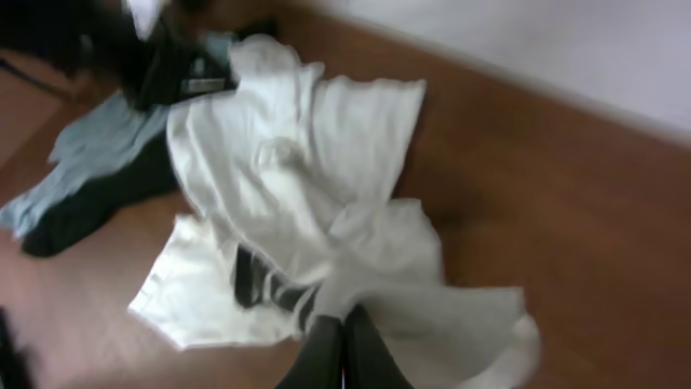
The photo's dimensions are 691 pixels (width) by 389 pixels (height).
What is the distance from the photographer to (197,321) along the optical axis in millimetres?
438

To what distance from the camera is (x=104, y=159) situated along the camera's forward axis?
0.62 m

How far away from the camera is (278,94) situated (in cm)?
53.5

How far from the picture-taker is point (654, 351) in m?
0.28

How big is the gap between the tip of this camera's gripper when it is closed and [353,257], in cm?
29.4

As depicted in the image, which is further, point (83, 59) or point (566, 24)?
point (566, 24)

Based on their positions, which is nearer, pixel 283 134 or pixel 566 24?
pixel 566 24

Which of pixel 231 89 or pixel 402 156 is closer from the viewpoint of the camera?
pixel 231 89

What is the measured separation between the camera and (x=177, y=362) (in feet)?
1.39

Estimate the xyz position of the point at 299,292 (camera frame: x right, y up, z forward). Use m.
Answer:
(-0.048, -0.111, 0.393)

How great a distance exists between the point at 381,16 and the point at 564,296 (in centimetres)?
43.3

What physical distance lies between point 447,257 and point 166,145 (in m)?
0.47

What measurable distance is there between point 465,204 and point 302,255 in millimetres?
194

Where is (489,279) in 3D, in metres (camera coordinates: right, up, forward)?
(0.147, -0.086, 0.348)

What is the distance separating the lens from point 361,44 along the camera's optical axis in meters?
0.55

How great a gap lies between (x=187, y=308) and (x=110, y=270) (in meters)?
0.17

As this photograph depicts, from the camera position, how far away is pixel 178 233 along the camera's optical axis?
0.51 meters

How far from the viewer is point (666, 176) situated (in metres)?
0.34

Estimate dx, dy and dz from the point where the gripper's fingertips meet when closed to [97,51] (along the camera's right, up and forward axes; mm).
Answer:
(-173, 135, 151)

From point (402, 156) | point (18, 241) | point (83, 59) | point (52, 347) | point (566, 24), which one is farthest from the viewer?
point (18, 241)

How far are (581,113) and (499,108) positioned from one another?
85mm

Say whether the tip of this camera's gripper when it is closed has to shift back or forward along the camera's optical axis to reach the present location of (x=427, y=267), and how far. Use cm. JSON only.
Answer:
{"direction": "forward", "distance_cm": 26.2}

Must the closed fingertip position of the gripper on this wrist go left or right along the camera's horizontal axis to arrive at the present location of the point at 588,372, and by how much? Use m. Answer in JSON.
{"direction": "right", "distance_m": 0.209}

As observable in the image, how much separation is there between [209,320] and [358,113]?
13.04 inches

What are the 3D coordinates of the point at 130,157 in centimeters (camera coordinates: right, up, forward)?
(-36.2, 6.2, 59.4)

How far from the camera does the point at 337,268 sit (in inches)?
15.15

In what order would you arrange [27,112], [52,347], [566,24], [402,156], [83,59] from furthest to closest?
[27,112] → [52,347] → [402,156] → [566,24] → [83,59]
